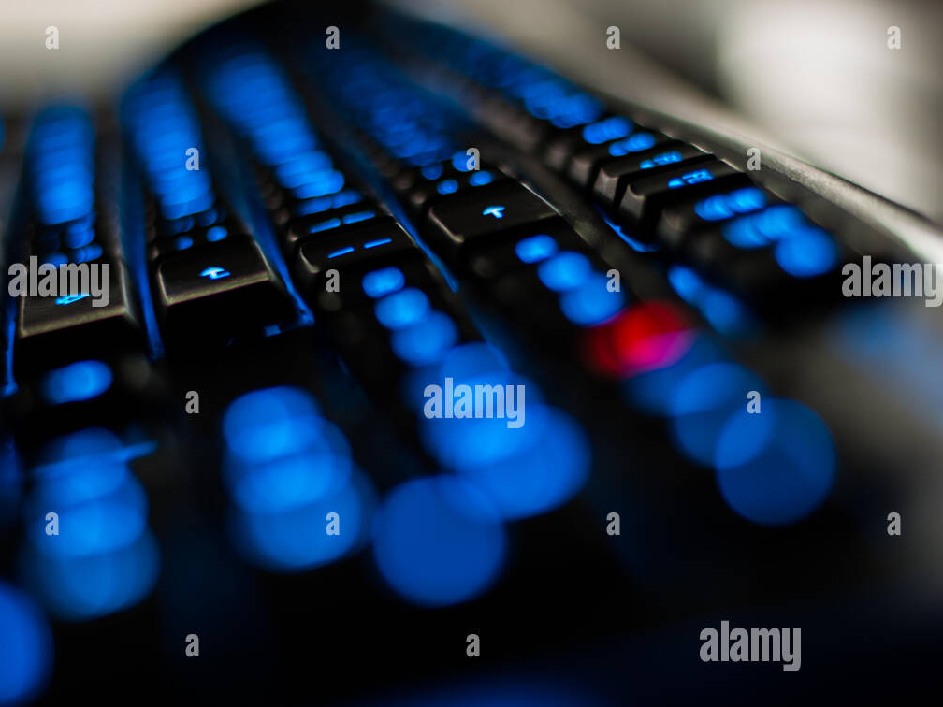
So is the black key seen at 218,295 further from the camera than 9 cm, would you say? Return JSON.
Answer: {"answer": true}
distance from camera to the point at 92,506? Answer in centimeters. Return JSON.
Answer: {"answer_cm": 13}
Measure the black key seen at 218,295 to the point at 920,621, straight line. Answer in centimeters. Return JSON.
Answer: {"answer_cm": 9}
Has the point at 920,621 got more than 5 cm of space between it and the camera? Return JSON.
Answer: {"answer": true}
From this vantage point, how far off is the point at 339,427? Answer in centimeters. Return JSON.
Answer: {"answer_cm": 13}
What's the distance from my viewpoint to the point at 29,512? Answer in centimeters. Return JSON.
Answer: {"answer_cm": 13}
